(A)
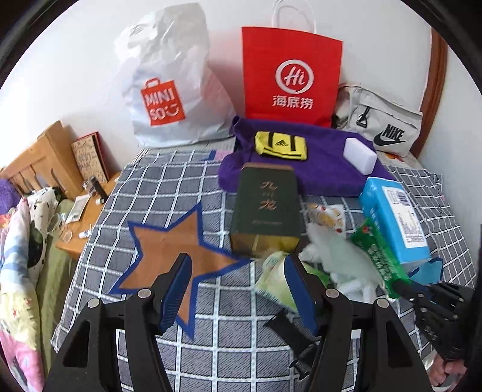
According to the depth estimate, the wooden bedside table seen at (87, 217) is 50.4 centimeters from the camera.
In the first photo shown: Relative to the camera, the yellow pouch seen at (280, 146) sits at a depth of 36.3 centimeters.
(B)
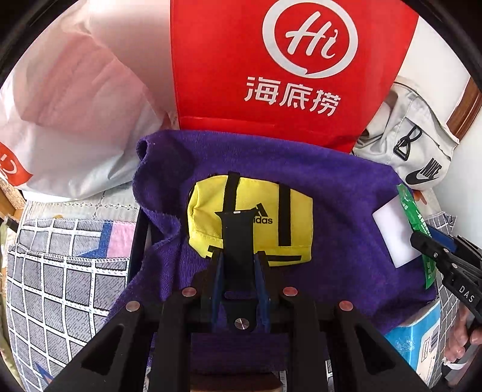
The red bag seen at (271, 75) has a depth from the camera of 12.8 centimeters.
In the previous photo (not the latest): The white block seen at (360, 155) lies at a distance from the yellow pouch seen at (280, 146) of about 18.1 centimeters.
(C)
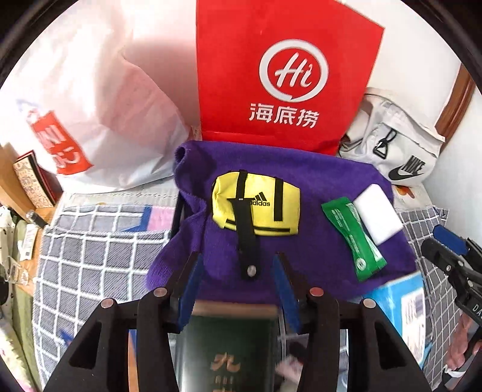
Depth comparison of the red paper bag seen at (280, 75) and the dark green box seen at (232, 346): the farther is the red paper bag.
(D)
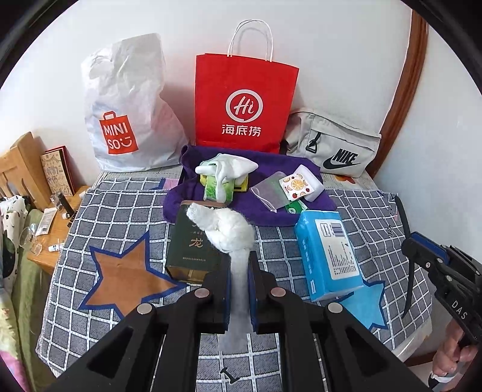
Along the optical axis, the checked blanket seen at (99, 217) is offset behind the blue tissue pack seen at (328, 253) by 4.5 centimeters.
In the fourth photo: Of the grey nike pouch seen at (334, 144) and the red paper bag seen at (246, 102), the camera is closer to the red paper bag.
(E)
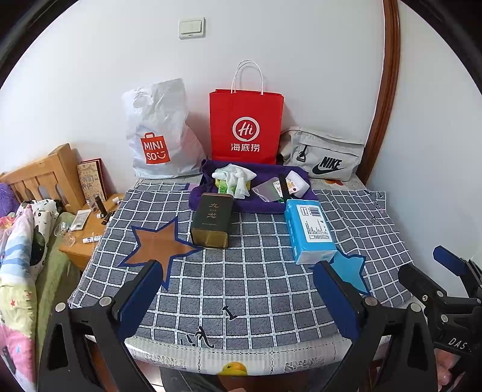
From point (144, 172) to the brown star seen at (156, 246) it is 30.9 centimeters.
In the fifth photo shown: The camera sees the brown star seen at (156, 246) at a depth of 39.6 centimeters.
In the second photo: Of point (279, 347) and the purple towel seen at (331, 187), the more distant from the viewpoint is the purple towel seen at (331, 187).
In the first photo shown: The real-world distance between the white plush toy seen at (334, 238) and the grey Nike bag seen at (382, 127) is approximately 40.6 centimeters.
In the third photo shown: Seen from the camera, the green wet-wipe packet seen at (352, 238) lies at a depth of 22.2 centimeters.
